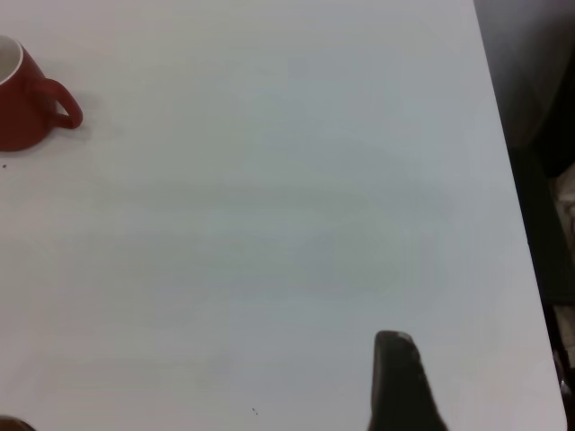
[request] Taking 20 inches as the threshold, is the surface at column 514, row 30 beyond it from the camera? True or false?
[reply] True.
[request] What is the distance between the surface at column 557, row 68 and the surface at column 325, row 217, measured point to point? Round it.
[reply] 30 inches.
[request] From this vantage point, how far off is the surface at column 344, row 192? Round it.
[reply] 22 inches.
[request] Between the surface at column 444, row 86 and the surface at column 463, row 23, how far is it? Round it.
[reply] 4 inches.
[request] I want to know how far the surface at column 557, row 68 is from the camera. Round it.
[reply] 41 inches.
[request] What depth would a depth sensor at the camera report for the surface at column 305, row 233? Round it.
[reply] 21 inches.
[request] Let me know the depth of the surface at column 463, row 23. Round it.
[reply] 26 inches.
